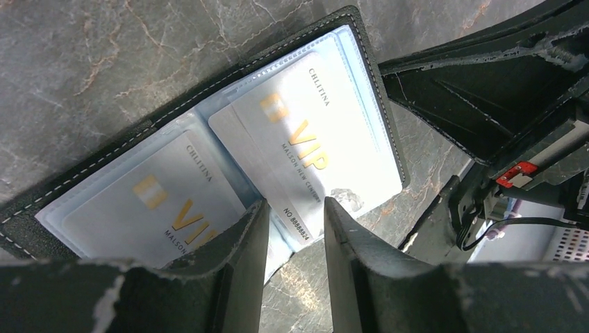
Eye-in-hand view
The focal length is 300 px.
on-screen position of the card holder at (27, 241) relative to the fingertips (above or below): below
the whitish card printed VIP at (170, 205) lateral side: left
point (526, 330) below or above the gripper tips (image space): below
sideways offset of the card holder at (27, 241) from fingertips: 0.09 metres to the left
